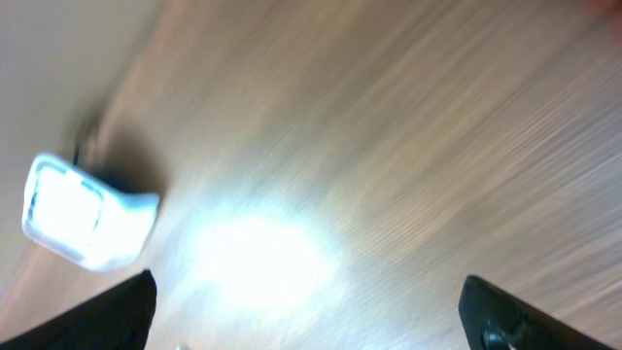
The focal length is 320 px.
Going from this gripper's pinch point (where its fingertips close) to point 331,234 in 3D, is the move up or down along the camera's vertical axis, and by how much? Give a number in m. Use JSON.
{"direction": "down", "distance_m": 0.031}

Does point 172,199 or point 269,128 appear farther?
point 172,199

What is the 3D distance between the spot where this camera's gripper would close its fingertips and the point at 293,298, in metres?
0.297

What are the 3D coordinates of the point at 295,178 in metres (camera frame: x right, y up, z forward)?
(-0.013, -0.005, 0.346)

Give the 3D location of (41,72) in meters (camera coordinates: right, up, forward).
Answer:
(-0.276, 0.105, 0.323)

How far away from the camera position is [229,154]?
0.370 metres

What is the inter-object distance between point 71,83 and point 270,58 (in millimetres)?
233

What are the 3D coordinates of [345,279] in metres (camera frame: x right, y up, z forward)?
(0.041, -0.115, 0.343)

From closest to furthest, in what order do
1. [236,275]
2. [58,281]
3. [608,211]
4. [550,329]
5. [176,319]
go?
[550,329]
[608,211]
[236,275]
[176,319]
[58,281]

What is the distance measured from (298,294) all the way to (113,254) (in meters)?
0.246

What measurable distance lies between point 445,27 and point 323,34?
0.370ft

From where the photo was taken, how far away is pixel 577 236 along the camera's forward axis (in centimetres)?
26.3

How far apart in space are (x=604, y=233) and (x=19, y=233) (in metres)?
0.735

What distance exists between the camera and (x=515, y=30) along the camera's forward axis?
258 mm

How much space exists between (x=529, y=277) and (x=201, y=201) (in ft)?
1.167

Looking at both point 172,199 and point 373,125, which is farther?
point 172,199

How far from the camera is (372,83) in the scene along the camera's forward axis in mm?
304

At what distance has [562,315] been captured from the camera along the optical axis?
0.275 m

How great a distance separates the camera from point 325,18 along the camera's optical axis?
0.310 meters

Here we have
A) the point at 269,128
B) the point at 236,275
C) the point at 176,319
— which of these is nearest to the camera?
the point at 269,128

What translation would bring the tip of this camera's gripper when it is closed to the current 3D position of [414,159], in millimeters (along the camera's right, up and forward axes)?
(102, 48, 206)

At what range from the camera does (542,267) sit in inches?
10.83

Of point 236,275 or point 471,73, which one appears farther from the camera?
point 236,275

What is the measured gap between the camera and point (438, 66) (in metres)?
0.282

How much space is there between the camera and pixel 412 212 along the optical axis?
1.012ft

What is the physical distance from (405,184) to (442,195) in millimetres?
35

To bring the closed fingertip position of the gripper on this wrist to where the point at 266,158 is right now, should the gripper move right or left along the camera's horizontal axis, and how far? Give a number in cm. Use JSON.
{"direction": "left", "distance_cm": 4.6}
